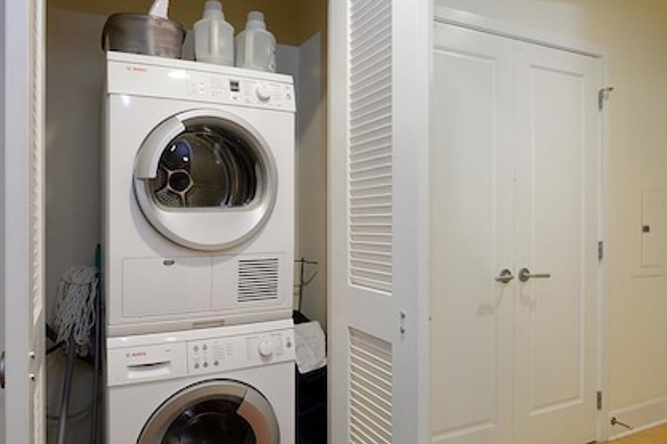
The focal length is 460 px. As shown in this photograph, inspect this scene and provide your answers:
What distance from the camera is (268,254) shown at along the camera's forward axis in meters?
1.61

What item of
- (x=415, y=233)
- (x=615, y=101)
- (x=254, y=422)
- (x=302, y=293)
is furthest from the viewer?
(x=615, y=101)

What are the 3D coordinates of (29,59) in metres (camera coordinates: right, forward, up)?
(-0.53, 0.80, 0.28)

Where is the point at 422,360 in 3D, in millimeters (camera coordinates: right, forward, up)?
(213, 1115, -336)

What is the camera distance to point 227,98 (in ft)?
5.03

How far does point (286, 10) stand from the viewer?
2.36 metres

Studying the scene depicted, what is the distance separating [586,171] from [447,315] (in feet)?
3.84

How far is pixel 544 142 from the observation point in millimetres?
2394

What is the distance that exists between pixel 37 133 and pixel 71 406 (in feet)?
4.36

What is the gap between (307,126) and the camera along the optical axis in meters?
2.22

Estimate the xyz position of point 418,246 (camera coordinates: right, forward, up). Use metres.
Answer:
(0.20, 1.12, -0.06)

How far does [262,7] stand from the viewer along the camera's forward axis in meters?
2.31

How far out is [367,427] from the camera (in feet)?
4.34

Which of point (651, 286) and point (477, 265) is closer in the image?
point (477, 265)

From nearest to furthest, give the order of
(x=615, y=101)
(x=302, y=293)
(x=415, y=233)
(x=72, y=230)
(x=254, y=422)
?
(x=415, y=233)
(x=254, y=422)
(x=72, y=230)
(x=302, y=293)
(x=615, y=101)

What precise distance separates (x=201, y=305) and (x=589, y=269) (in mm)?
2078

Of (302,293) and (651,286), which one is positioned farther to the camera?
(651,286)

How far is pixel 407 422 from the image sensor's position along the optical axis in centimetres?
114

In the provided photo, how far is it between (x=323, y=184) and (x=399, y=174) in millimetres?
869

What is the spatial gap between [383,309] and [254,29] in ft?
3.69

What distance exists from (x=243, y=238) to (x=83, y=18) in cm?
124

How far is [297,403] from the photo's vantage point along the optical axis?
6.14ft

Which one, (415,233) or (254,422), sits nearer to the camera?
(415,233)
